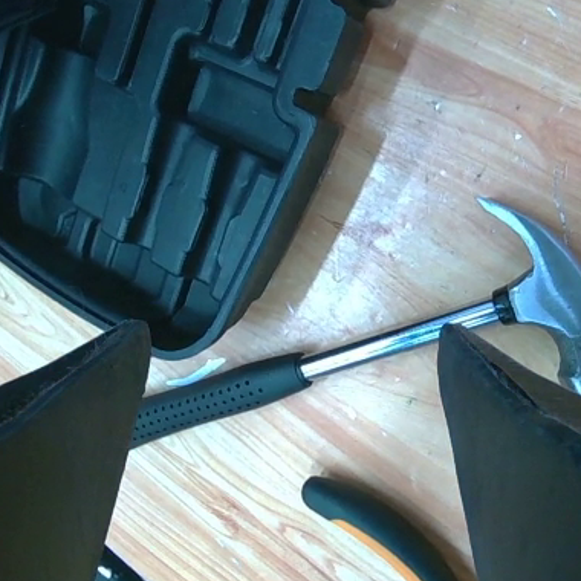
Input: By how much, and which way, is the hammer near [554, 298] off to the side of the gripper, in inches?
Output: Roughly 3.2 inches to the right for the hammer near [554, 298].
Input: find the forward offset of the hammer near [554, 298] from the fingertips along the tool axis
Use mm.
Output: About 30 millimetres, forward only.
